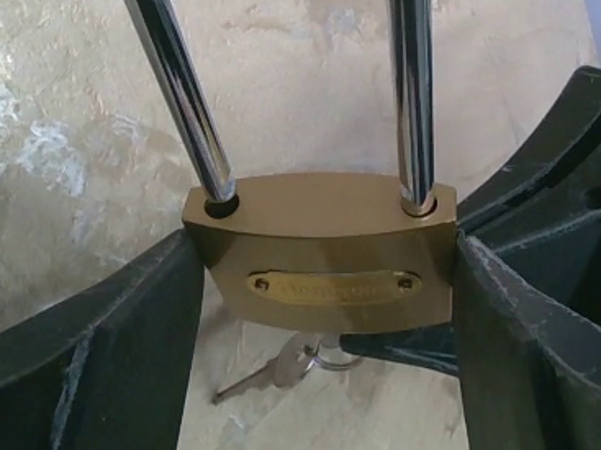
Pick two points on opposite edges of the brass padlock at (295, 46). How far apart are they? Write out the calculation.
True size ≈ 4.5 cm
Edges: (152, 63), (430, 32)
Size in the image = √((430 - 152)² + (63 - 32)²) = 280 px
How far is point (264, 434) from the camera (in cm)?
21.6
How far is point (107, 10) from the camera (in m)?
0.19
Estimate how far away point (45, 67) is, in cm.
17.2
